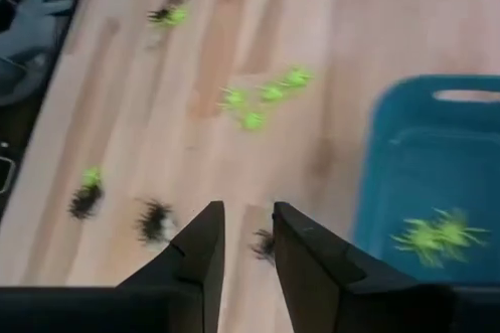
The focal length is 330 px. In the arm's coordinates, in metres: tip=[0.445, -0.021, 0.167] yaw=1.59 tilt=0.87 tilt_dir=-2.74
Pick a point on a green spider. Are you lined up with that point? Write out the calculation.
Green spider: at (420, 241)
Going straight down, the gripper lands at: (325, 271)
Gap right in the image: about 0.065 m
Gap up in the image: about 0.016 m
Image right, in the arm's axes = (cos(yaw), sin(yaw)) = (cos(1.59), sin(1.59)) = (-0.019, 1.000)
Image up, in the arm's axes = (-sin(yaw), cos(yaw)) = (-1.000, -0.019)
Move = gap right * image right + gap up * image up = 0.065 * (-0.019, 1.000) + 0.016 * (-1.000, -0.019) = (-0.017, 0.065) m
Goal = tip + move = (0.445, -0.021) + (-0.017, 0.065) = (0.428, 0.044) m
Distance to move = sqrt((-0.017)^2 + 0.065^2) = 0.067 m
Lined up (within 0.02 m)? 0.067 >= 0.02, so no
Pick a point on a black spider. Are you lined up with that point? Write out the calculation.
Black spider: at (89, 195)
Going straight down, the gripper lands at: (325, 271)
Gap right in the image: about -0.238 m
Gap up in the image: about 0.087 m
Image right, in the arm's axes = (cos(yaw), sin(yaw)) = (cos(1.59), sin(1.59)) = (-0.019, 1.000)
Image up, in the arm's axes = (-sin(yaw), cos(yaw)) = (-1.000, -0.019)
Move = gap right * image right + gap up * image up = -0.238 * (-0.019, 1.000) + 0.087 * (-1.000, -0.019) = (-0.082, -0.240) m
Goal = tip + move = (0.445, -0.021) + (-0.082, -0.240) = (0.363, -0.261) m
Distance to move = sqrt((-0.082)^2 + (-0.240)^2) = 0.254 m
Lined up (within 0.02 m)? 0.254 >= 0.02, so no
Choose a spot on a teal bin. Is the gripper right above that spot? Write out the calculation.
Teal bin: at (458, 156)
Going straight down, the gripper lands at: (325, 271)
Gap right in the image: about 0.101 m
Gap up in the image: about 0.071 m
Image right, in the arm's axes = (cos(yaw), sin(yaw)) = (cos(1.59), sin(1.59)) = (-0.019, 1.000)
Image up, in the arm's axes = (-sin(yaw), cos(yaw)) = (-1.000, -0.019)
Move = gap right * image right + gap up * image up = 0.101 * (-0.019, 1.000) + 0.071 * (-1.000, -0.019) = (-0.073, 0.100) m
Goal = tip + move = (0.445, -0.021) + (-0.073, 0.100) = (0.372, 0.079) m
Distance to move = sqrt((-0.073)^2 + 0.100^2) = 0.124 m
Lined up (within 0.02 m)? 0.124 >= 0.02, so no
